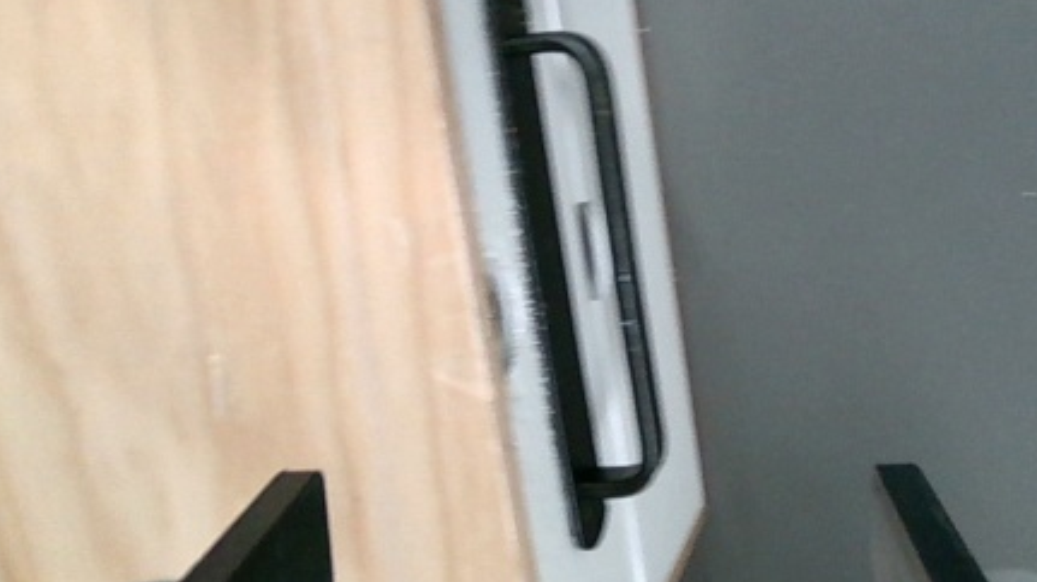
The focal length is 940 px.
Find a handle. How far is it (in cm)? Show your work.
Pixel: (593, 479)
Opposite edges: (547, 32), (622, 497)
Apparent span = √((622 − 547)² + (497 − 32)²) = 471 px
Actual span ≈ 16.6 cm
Distance from the camera = focal length × actual span / apparent span = 940 × 16.6 / 471 = 33.1 cm
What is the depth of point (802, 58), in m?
0.449
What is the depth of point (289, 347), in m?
0.296
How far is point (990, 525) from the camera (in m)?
0.465
